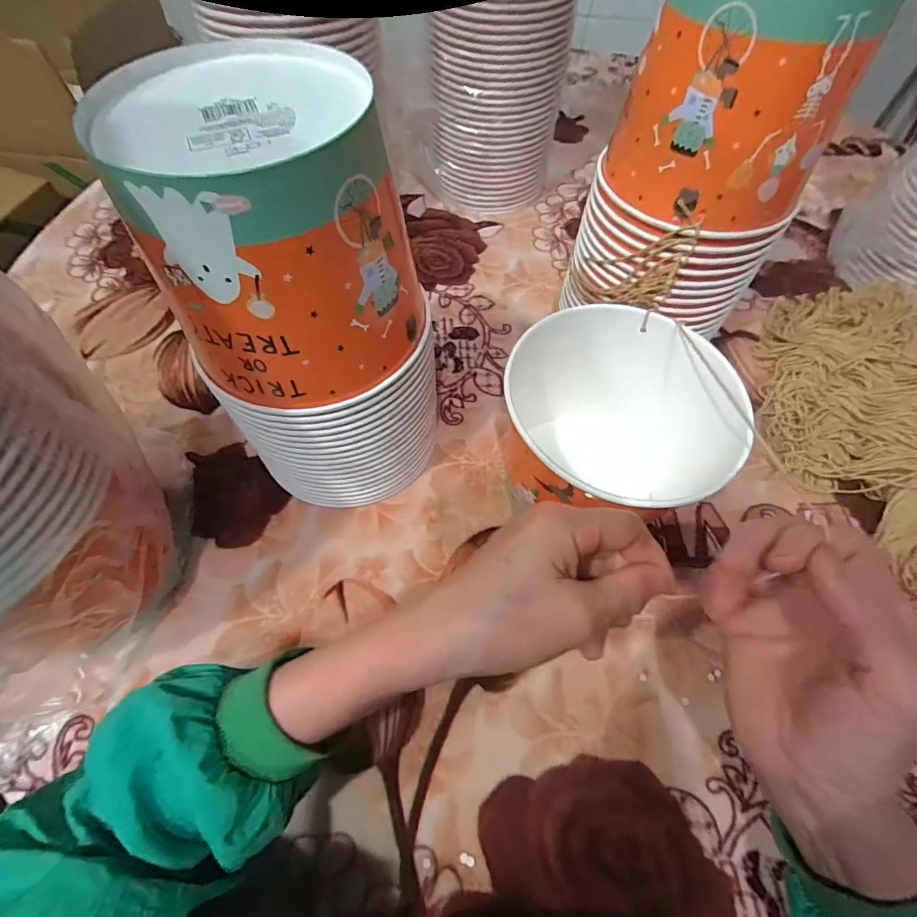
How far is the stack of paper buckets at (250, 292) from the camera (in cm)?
32.0
